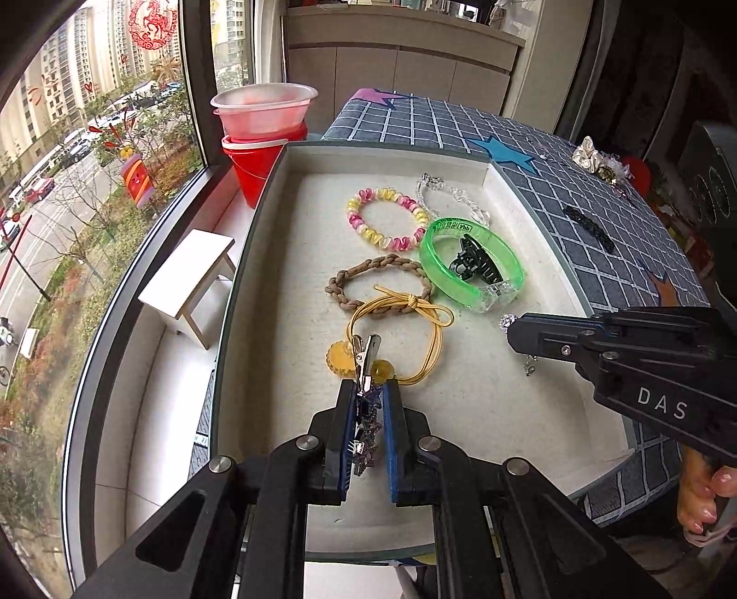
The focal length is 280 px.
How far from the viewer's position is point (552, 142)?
467mm

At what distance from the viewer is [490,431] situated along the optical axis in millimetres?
131

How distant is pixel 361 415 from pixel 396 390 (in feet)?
0.07

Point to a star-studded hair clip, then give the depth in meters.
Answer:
[366,369], 0.127 meters

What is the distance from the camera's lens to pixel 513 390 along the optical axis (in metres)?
0.14

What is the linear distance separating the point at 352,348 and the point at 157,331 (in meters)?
0.85

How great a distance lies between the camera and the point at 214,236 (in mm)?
697

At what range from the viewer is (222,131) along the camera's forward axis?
2.774 ft

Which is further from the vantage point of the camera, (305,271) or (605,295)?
(605,295)

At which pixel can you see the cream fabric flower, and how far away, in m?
(592, 157), 0.381 m

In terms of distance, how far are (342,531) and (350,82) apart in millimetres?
1558

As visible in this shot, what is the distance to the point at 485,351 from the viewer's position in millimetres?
156

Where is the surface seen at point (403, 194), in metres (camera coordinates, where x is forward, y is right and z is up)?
(0.234, 0.028, 0.106)

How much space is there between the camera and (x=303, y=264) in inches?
7.05

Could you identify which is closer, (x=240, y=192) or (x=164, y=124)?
(x=164, y=124)

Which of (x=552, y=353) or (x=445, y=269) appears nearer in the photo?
(x=552, y=353)

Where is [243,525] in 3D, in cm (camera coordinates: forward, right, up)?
(5.7, -3.5, -5.8)

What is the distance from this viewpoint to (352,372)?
0.14m

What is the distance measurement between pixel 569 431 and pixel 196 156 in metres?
1.32
